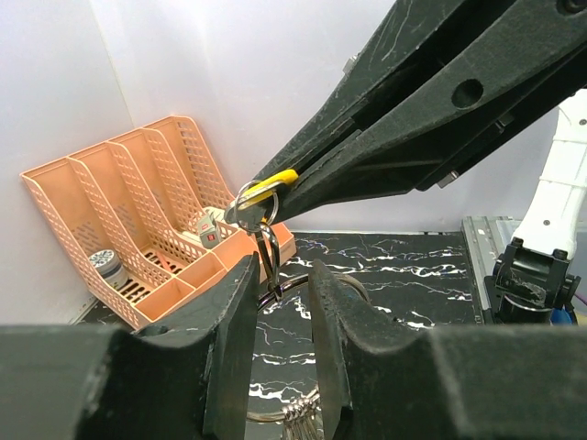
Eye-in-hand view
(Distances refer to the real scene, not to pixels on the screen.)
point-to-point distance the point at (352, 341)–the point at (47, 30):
0.825 m
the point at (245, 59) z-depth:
0.689 m
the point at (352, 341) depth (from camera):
0.066 m
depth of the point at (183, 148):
0.833 m
